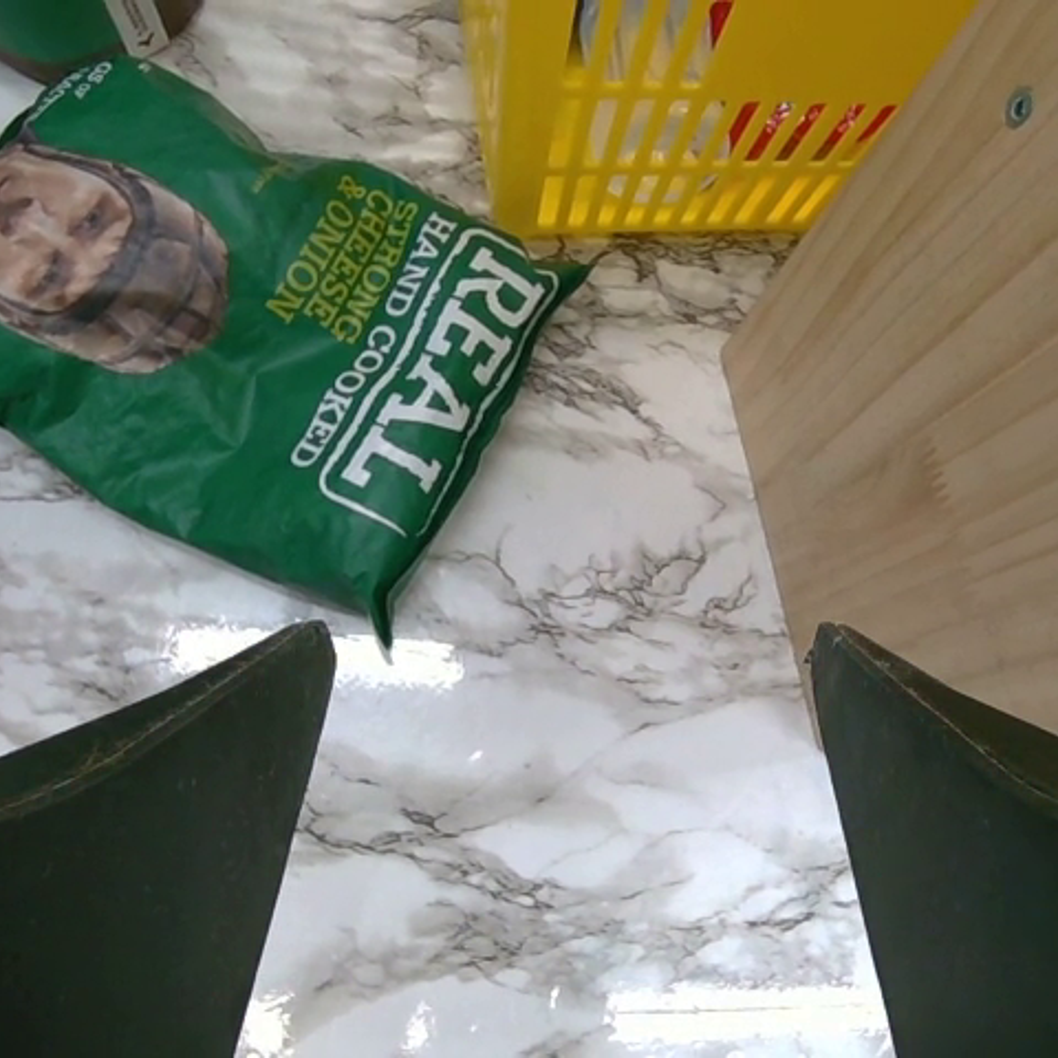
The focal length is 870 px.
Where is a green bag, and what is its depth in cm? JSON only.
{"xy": [270, 351], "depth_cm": 34.5}
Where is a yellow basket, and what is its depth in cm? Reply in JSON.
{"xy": [728, 120], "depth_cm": 34.2}
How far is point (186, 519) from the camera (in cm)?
33.0
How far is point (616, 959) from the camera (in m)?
0.344
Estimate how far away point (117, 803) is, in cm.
8.7
